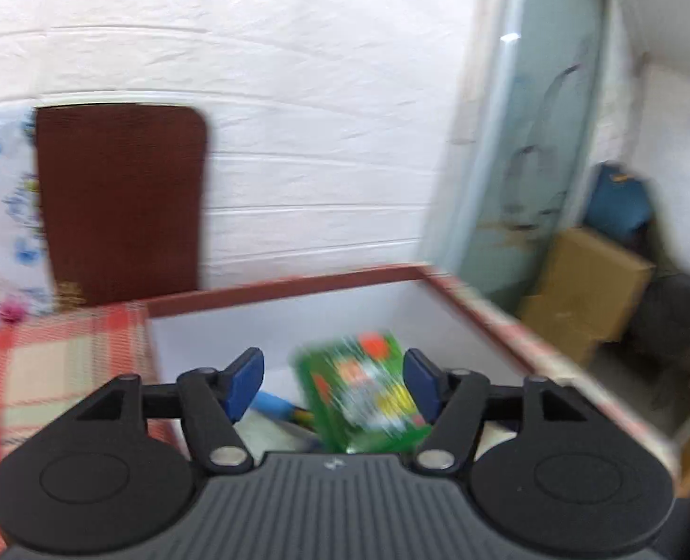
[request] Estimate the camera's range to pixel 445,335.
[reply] 0.332 m
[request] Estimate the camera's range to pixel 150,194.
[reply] 0.323 m
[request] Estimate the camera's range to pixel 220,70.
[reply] 0.321 m
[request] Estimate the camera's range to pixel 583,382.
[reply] 0.372 m
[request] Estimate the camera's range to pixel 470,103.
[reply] 0.567 m
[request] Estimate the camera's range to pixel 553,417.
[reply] 0.079 m
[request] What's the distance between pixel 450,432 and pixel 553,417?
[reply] 0.035 m
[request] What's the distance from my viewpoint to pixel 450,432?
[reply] 0.069 m
